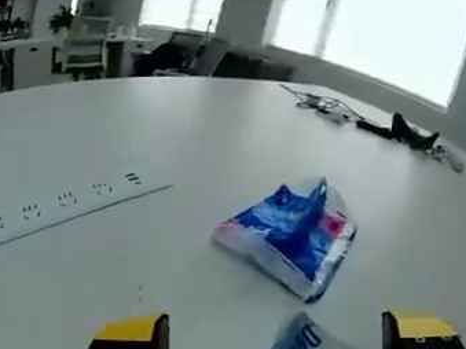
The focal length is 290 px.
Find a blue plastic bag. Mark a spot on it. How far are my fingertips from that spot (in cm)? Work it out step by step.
Where the fingertips would meet: pixel (261, 306), depth ≈ 12.4 cm
Blue plastic bag: pixel (294, 235), depth ≈ 25.6 cm
Forward = object depth - fingertip depth = 25.6 - 12.4 = 13.2 cm
Right of the fingertips ≈ 2.7 cm
Down from the fingertips ≈ -1.4 cm
Distance = sqrt(forward^2 + right^2 + down^2) = sqrt(13.2^2 + 2.7^2 + (-1.4)^2) = 13.5 cm
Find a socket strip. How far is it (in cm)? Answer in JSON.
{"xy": [110, 190], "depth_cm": 27.7}
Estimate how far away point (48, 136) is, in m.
0.34
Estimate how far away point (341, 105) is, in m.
1.09
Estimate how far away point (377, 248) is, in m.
0.31
